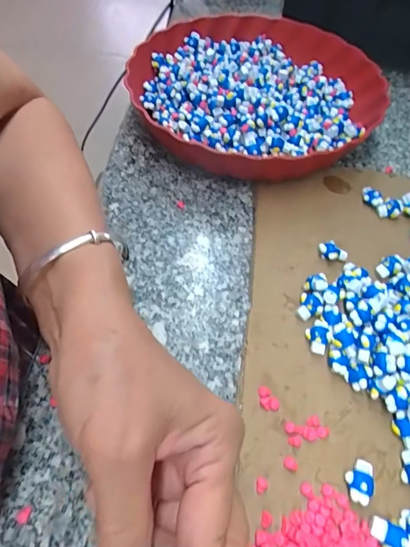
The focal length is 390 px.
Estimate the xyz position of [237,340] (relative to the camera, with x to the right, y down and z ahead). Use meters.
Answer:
(0.023, 0.047, 0.274)

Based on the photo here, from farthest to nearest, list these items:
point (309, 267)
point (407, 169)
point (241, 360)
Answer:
1. point (407, 169)
2. point (309, 267)
3. point (241, 360)

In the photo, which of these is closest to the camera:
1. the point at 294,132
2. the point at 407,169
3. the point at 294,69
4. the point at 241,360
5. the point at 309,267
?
the point at 241,360

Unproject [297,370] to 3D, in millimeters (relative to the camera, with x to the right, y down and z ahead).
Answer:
(62, 65, 262)

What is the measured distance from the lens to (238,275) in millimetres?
305

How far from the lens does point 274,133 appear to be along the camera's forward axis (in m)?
0.34

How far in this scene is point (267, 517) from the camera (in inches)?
8.31

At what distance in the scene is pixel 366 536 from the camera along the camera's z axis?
0.680ft

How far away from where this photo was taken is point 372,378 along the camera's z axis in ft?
0.81

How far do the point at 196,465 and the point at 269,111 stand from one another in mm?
290

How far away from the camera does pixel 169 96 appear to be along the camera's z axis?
39.8 centimetres

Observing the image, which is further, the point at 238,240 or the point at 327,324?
the point at 238,240

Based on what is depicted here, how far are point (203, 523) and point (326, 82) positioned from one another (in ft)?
1.42

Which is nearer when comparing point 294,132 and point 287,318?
point 287,318

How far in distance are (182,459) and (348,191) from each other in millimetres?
289

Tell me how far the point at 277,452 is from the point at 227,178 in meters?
0.23

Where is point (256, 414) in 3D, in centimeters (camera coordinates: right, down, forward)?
(3.2, 8.8, 24.4)

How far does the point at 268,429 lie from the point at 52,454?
129mm

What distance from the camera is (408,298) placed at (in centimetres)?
27.7

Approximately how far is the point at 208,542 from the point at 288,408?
117 millimetres

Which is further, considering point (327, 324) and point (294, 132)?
point (294, 132)

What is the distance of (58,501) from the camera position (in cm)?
21.5

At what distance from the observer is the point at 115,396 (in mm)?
143
